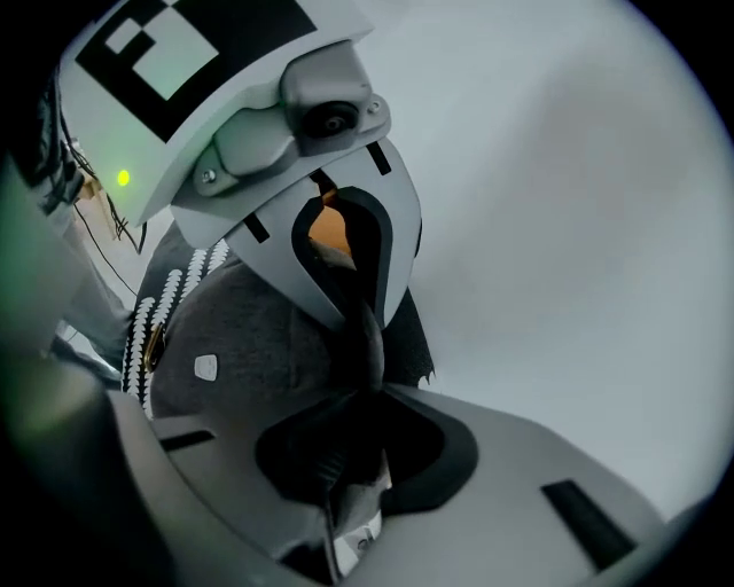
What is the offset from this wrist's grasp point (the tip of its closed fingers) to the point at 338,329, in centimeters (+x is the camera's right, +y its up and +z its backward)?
(-1.5, 2.8, -1.3)

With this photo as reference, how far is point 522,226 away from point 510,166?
0.084m

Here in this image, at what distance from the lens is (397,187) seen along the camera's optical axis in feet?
0.265

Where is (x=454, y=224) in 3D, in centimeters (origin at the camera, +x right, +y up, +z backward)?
(12.7, 10.4, -23.3)

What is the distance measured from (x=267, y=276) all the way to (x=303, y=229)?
0.030 metres

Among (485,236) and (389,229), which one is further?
(485,236)

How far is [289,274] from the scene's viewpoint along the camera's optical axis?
84 millimetres

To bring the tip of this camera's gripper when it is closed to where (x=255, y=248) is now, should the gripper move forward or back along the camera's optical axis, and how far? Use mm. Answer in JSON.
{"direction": "back", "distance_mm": 34}

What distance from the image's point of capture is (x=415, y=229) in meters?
0.094

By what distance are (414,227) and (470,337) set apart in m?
0.185

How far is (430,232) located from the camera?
0.275 meters

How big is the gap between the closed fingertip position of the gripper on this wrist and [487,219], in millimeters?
233

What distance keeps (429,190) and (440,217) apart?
0.064 m

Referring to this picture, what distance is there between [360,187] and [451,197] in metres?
0.229

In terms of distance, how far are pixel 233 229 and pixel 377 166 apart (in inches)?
2.96

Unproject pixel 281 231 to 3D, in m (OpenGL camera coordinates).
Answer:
(-0.041, 0.029, -0.073)

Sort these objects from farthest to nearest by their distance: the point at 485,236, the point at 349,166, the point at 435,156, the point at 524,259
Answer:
the point at 435,156 > the point at 485,236 > the point at 524,259 > the point at 349,166

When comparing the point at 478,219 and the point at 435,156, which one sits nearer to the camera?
the point at 478,219

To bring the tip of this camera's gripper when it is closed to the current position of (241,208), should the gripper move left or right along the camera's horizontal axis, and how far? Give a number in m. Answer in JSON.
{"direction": "left", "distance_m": 0.048}

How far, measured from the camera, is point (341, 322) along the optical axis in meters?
0.116

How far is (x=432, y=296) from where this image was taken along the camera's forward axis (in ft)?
0.877

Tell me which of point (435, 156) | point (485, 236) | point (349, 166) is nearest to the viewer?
point (349, 166)

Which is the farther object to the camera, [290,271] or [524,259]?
[524,259]

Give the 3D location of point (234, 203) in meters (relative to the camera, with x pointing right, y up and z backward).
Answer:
(-0.058, 0.039, -0.058)

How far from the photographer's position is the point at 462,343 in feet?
0.712

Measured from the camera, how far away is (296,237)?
8.0 centimetres

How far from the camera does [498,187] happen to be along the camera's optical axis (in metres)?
0.171
